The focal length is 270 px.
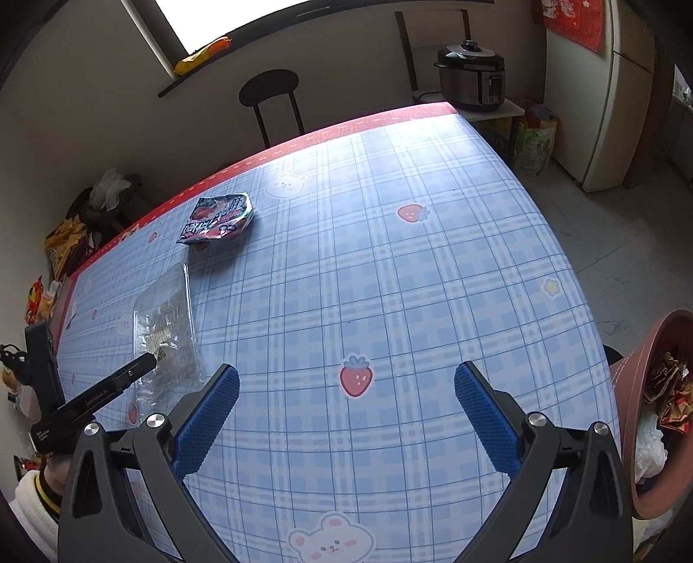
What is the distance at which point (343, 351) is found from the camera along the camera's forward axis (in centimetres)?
20.3

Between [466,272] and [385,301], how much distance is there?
0.235 ft

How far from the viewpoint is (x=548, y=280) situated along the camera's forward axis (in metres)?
0.17

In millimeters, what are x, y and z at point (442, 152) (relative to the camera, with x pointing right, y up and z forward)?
(118, 163, 276)

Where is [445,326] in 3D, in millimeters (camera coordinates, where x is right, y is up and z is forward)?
(76, -29, 188)

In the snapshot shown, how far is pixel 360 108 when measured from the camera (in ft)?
3.48

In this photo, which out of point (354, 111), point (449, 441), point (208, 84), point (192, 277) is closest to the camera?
point (449, 441)

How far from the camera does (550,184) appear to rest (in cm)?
103.3

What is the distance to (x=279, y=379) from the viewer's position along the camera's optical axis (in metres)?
0.21

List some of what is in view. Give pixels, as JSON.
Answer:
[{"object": "brown bin", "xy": [637, 389]}]

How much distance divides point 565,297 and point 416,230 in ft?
0.49

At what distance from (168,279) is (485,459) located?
0.41 metres

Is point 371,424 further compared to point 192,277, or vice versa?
point 192,277

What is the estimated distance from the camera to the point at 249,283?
0.868ft

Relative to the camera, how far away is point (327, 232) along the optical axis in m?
0.27

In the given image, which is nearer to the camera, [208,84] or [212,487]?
[212,487]

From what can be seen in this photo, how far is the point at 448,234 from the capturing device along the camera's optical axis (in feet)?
0.73

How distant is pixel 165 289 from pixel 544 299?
0.43 m
